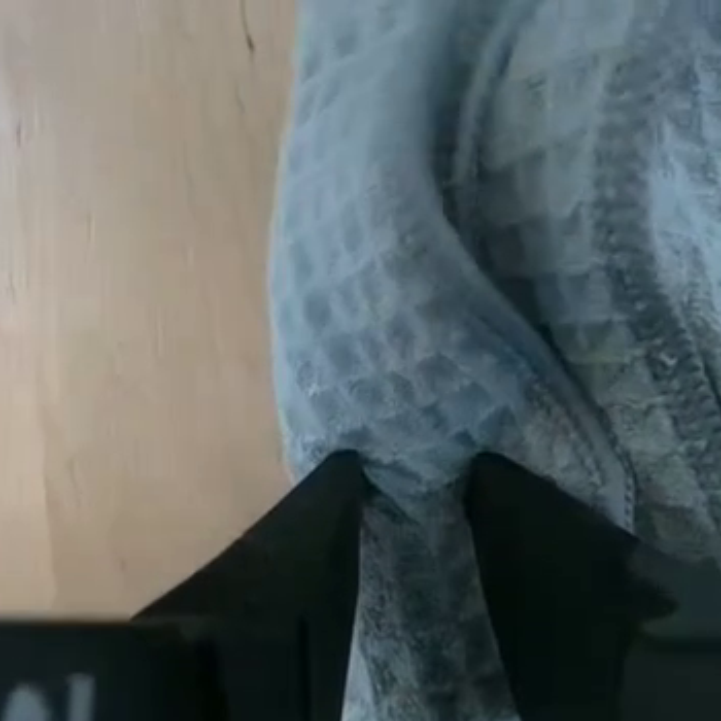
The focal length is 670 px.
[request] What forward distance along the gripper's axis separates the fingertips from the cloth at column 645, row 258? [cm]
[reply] That'd be 0.9 cm.
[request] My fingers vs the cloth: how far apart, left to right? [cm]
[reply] It's 3.4 cm to the right.
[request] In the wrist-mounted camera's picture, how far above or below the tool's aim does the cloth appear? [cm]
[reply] A correction of 3.6 cm up.
